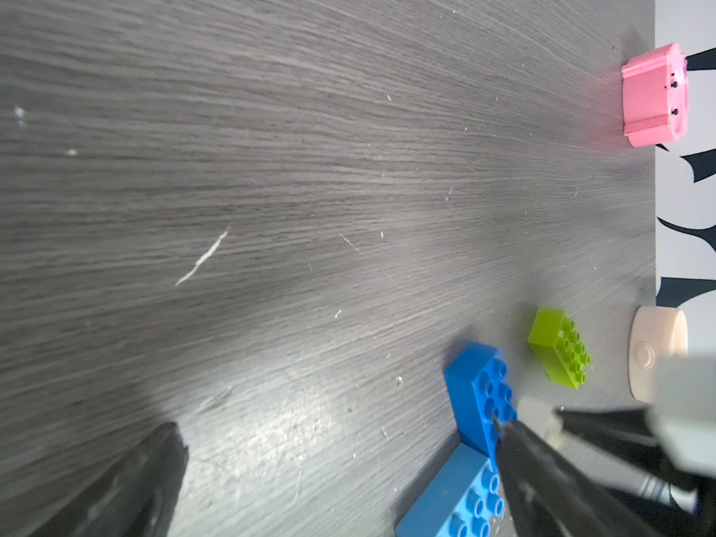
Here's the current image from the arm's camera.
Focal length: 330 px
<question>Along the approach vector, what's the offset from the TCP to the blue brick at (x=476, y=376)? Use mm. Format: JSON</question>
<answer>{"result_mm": 67}</answer>
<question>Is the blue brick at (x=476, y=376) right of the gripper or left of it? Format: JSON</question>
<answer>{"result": "right"}</answer>
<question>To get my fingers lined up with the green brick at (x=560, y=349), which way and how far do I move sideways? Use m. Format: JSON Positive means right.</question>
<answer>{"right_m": 0.162}</answer>
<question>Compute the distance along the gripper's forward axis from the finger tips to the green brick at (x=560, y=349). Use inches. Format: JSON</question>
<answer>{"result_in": 4.7}</answer>
